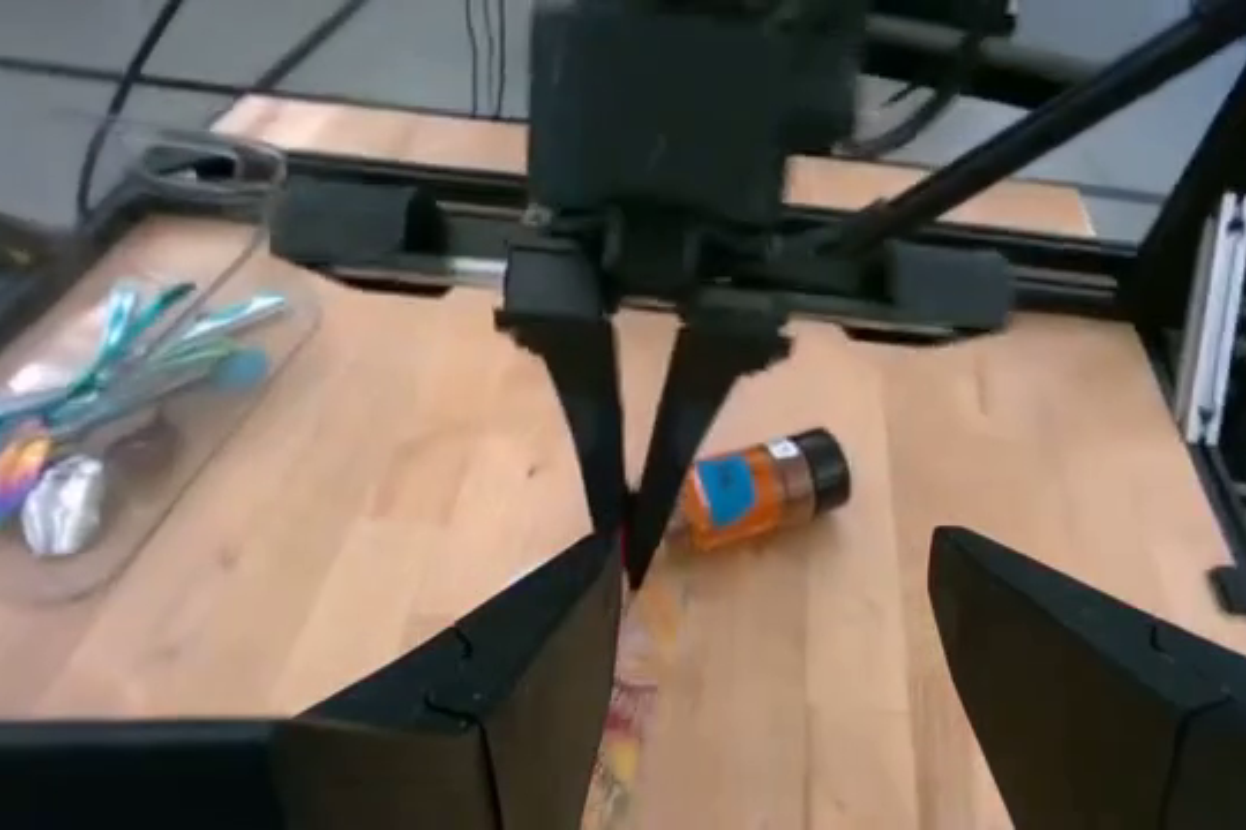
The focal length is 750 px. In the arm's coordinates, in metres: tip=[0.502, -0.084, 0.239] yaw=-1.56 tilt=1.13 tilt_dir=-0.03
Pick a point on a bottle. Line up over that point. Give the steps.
Bottle: at (764, 487)
Spot straight below the gripper: below the picture
Error right in the picture ≈ 0.036 m
Error up in the picture ≈ 0.170 m
Picture right, in the arm's axes = (cos(yaw), sin(yaw)) = (cos(-1.56), sin(-1.56)) = (0.011, -1.000)
Picture up, in the arm's axes = (-sin(yaw), cos(yaw)) = (1.000, 0.011)
Move = error right * picture right + error up * picture up = 0.036 * (0.011, -1.000) + 0.170 * (1.000, 0.011) = (0.170, -0.034) m
Target = tip + move = (0.502, -0.084) + (0.170, -0.034) = (0.672, -0.118) m
Distance to move = sqrt(0.170^2 + (-0.034)^2) = 0.173 m
Already lined up (within 0.02 m)? 0.173 >= 0.02, so no
